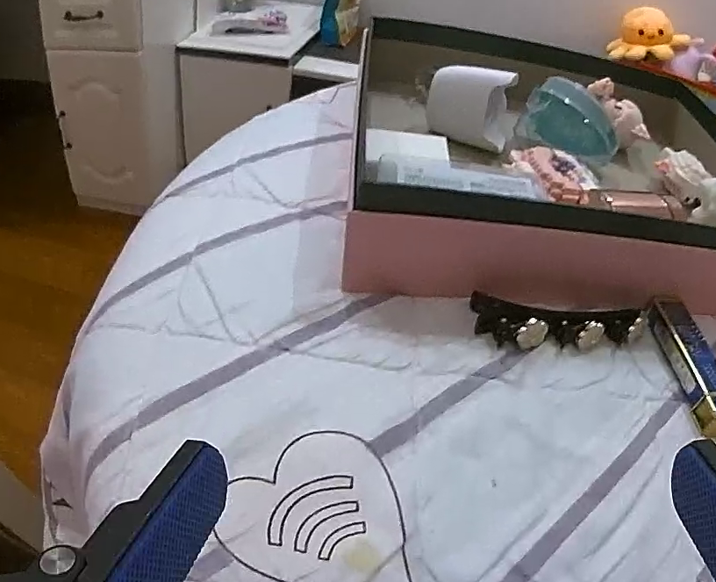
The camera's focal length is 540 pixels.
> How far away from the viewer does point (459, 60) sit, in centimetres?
38.4
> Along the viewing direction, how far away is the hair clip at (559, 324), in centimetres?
23.4
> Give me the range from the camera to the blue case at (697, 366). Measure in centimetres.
21.4
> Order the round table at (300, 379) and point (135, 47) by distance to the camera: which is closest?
round table at (300, 379)
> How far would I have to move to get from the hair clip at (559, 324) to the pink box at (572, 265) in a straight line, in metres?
0.028
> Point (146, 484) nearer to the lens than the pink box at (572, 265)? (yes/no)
Yes.
